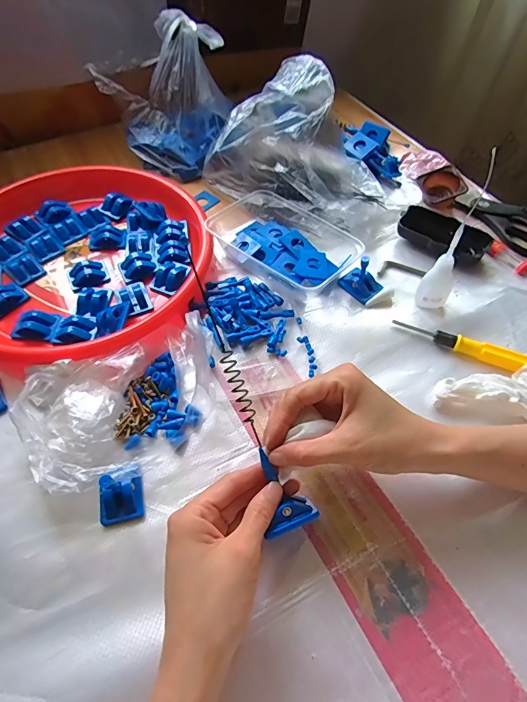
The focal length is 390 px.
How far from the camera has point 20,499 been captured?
1.071 feet

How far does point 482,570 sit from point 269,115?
568mm

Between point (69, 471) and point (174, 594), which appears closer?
point (174, 594)

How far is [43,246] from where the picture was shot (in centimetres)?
47.9

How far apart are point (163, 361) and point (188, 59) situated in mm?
401

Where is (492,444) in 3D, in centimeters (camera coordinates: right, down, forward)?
(16.7, 6.8, 28.7)

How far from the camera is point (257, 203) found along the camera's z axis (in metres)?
0.523

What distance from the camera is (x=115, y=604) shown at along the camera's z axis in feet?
0.946

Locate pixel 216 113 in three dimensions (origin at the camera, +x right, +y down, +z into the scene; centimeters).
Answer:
(-6.7, -33.7, 55.7)

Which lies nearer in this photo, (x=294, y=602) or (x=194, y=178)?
(x=294, y=602)

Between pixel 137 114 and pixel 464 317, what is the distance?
1.742 ft

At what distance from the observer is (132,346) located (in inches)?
15.04

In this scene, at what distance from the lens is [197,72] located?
20.33 inches

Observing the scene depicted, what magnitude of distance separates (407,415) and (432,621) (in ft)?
0.484

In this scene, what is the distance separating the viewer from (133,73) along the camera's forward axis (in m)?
0.564

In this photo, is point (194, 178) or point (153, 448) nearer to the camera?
point (153, 448)

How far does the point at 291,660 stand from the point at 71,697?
14.4cm

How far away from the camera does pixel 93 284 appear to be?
45.0 centimetres

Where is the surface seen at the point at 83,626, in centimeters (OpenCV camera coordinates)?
(-12.8, 19.6, 28.0)

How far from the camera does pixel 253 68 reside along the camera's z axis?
0.743m

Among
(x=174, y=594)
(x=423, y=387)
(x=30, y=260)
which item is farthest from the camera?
(x=30, y=260)

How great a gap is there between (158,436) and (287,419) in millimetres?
136

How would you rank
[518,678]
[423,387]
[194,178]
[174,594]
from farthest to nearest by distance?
[194,178] → [423,387] → [518,678] → [174,594]
